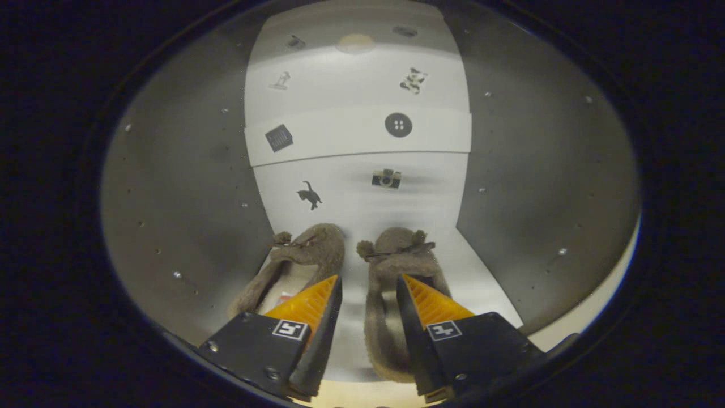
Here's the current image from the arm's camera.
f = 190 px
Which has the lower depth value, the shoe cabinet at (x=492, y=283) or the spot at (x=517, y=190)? spot at (x=517, y=190)
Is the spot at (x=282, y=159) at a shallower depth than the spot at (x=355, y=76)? no
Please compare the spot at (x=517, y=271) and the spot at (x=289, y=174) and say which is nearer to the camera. spot at (x=517, y=271)
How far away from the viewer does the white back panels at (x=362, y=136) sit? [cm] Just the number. 24.0
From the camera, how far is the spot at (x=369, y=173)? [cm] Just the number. 27.1
